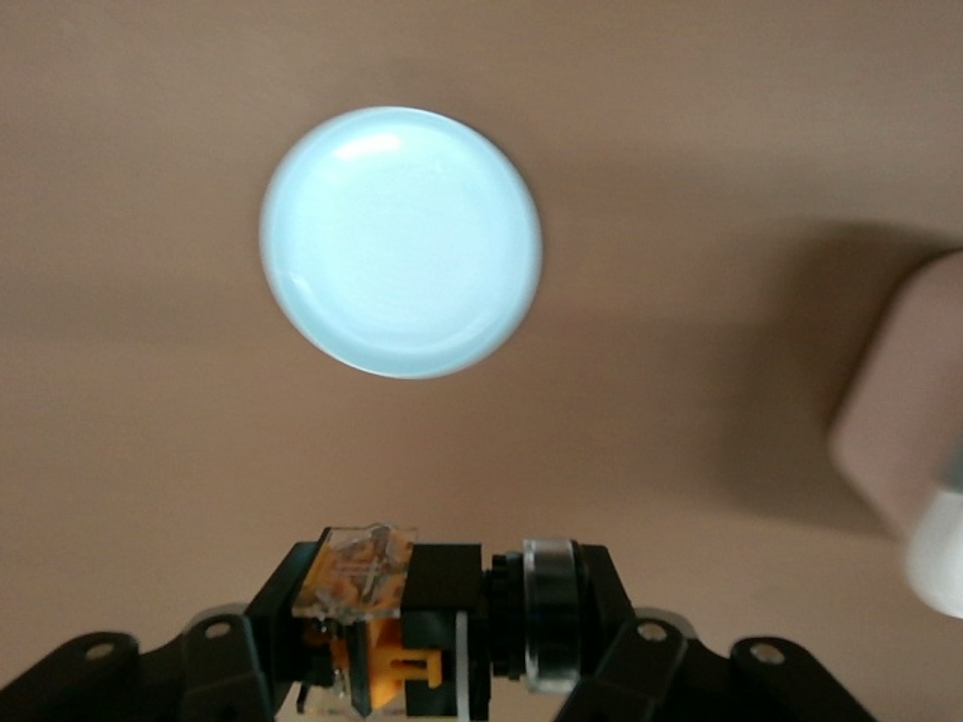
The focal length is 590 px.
(1) Confirm or deny: the blue plate seen at 402,239 is wider than 8 cm.
Solution: yep
(2) Say which is nearer to the lens: the blue plate seen at 402,239 or the orange switch seen at 388,664.
Solution: the orange switch
